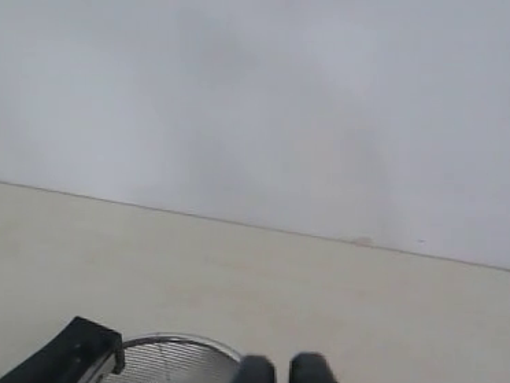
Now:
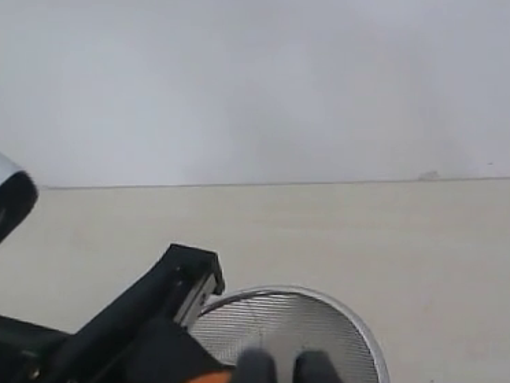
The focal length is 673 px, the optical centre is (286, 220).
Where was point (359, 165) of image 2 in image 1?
[297, 218]
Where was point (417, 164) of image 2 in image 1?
[352, 228]
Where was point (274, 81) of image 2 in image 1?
[226, 124]
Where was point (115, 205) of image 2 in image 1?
[48, 210]
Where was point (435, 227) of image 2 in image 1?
[359, 294]
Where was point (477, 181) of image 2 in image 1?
[407, 256]
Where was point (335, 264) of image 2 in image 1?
[256, 314]
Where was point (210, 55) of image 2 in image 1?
[166, 87]
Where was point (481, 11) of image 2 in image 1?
[432, 103]
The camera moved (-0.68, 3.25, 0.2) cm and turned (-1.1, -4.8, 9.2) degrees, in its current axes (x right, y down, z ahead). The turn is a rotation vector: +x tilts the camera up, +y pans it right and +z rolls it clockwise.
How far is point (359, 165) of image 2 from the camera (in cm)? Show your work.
Same point in image 1: (297, 218)
Lens distortion: small
Corrected for the turn = (297, 218) rotated by (1.1, 4.8, -9.2) degrees = (352, 199)
Shift in y = 199 − 165 = 34 px
Pixels from centre = 199 − 220 = -21 px
Depth = (focal length × move down − pixels from centre × move ahead) ÷ shift = (673 × 3.25 − (-21) × 0.2) ÷ 34 = (2187.25 − (-4.2)) ÷ 34 = 2191.45 ÷ 34 = 64.5 cm
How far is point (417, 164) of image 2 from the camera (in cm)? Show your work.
Same point in image 1: (352, 228)
Lens distortion: small
Corrected for the turn = (352, 228) rotated by (1.1, 4.8, -9.2) degrees = (409, 200)
Shift in y = 200 − 164 = 36 px
Pixels from centre = 200 − 220 = -20 px
Depth = (focal length × move down − pixels from centre × move ahead) ÷ shift = (673 × 3.25 − (-20) × 0.2) ÷ 36 = (2187.25 − (-4)) ÷ 36 = 2191.25 ÷ 36 = 60.9 cm
